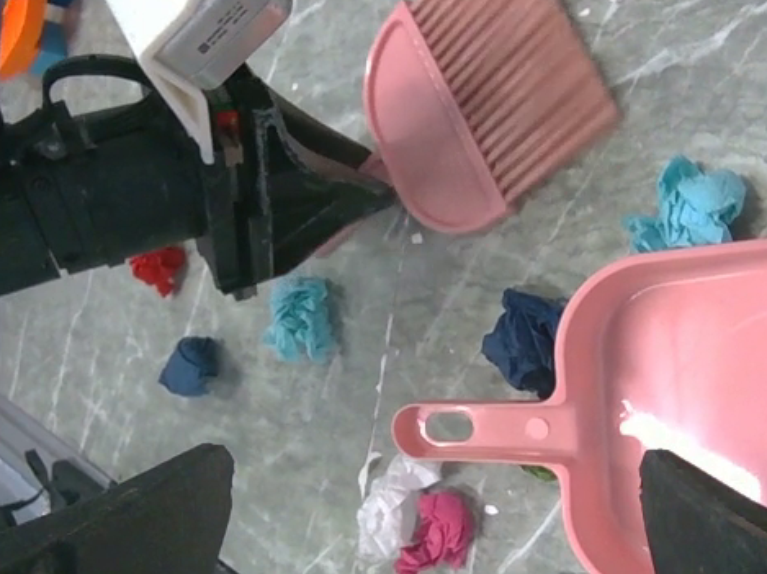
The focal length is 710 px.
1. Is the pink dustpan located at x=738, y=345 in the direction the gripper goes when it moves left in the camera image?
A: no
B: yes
A
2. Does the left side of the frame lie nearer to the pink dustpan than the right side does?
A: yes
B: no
B
